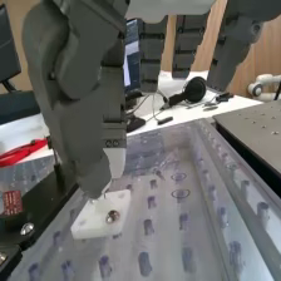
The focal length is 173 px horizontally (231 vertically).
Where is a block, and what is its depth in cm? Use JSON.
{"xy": [104, 215], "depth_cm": 13.3}
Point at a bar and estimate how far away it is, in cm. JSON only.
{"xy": [45, 216], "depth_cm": 15.5}
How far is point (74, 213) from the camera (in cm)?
15.9
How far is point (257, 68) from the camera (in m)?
2.285
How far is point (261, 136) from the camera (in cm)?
20.1
